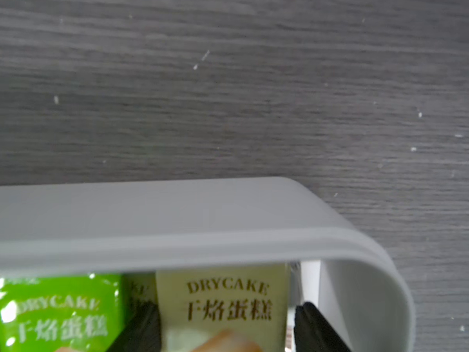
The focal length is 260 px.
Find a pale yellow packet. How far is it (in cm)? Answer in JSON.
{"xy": [221, 306], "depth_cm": 8.2}
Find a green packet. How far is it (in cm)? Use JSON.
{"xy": [60, 320], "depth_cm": 8.3}
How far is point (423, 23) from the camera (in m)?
0.11
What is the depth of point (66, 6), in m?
0.10
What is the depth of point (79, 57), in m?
0.10
